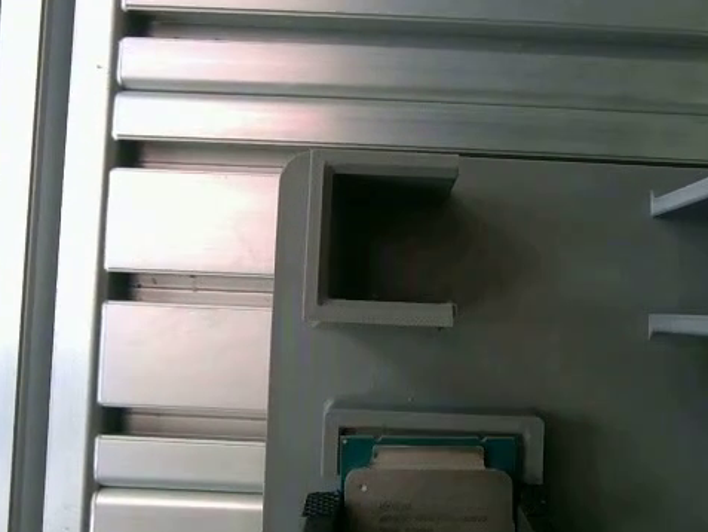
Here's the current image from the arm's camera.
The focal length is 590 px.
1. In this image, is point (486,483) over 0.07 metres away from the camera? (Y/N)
Y.
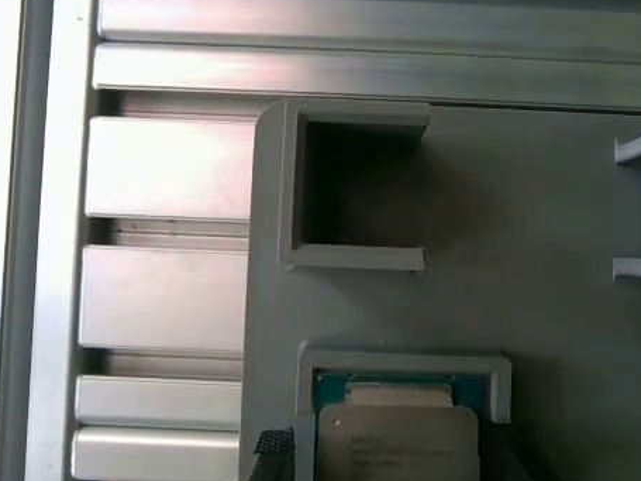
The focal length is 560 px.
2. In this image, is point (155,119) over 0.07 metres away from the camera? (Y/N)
Y.
